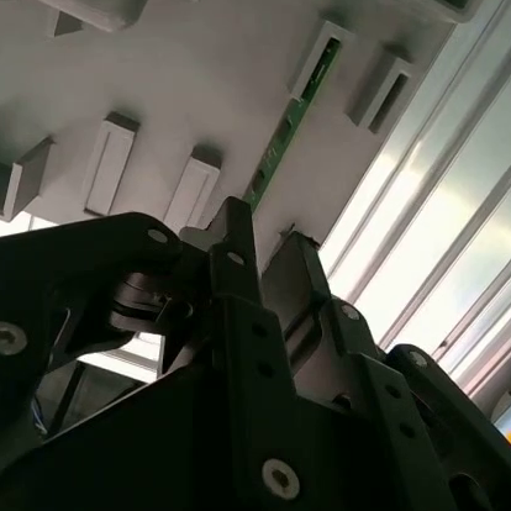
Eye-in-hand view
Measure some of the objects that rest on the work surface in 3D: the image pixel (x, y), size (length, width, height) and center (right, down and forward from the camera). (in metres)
- gray slotted plastic block: [326, 30], [0.035, 0.014, 0.025], [0.025, -0.093, 0.229] m
- gray slotted plastic block: [378, 104], [0.035, 0.018, 0.026], [0.060, -0.080, 0.238] m

